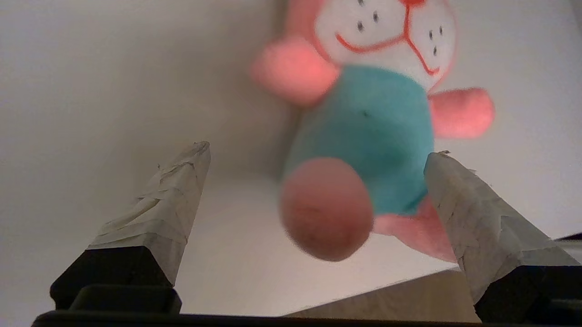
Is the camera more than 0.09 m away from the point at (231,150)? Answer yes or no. Yes
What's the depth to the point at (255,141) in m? 0.184 m
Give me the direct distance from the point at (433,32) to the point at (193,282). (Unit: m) 0.194 m
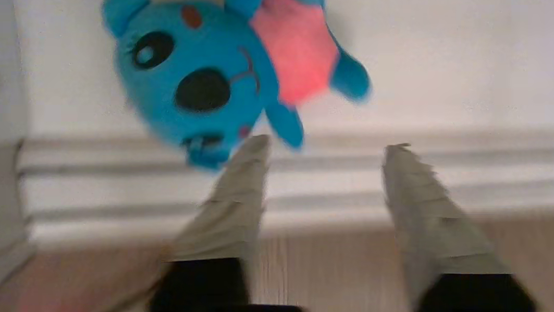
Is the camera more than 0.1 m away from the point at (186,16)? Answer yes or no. Yes
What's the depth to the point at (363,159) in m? 0.366 m
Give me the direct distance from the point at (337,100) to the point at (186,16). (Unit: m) 0.174 m
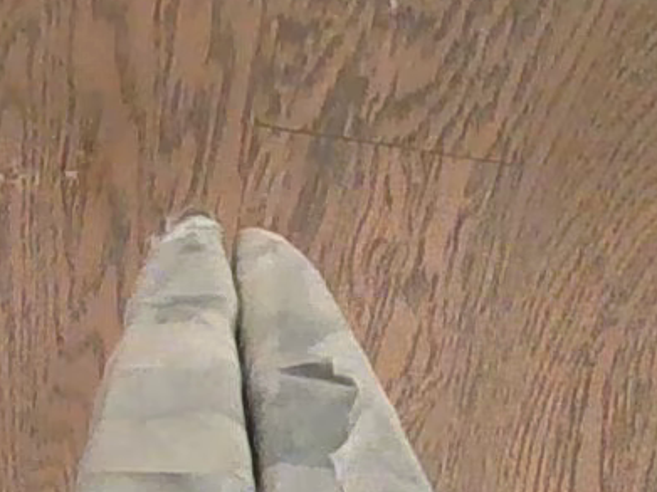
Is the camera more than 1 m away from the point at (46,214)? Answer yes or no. No
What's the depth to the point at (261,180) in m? 0.525 m
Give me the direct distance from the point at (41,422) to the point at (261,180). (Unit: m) 0.160 m
